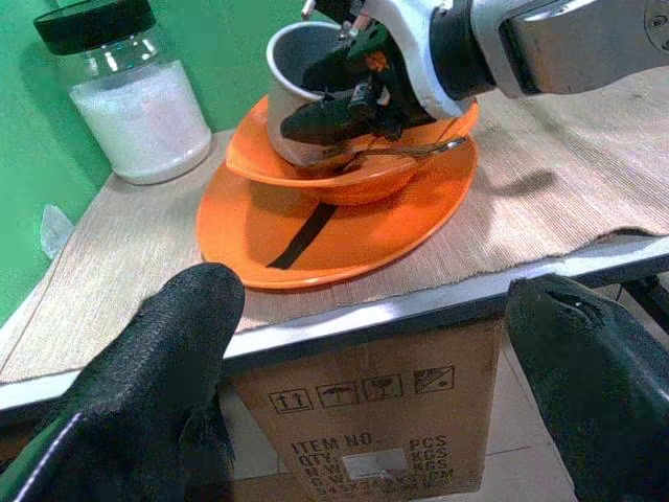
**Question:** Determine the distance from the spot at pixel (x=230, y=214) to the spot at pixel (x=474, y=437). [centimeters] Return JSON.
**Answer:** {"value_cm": 51.1}

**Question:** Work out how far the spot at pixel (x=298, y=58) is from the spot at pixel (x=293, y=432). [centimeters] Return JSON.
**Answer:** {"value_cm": 47.3}

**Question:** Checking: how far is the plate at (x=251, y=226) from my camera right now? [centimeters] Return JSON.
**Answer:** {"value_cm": 32.7}

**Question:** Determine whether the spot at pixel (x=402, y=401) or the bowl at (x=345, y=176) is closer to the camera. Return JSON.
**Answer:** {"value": "bowl at (x=345, y=176)"}

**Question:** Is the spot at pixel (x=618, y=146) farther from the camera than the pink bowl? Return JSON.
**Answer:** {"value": null}

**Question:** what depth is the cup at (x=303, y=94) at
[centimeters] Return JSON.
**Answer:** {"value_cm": 27.4}

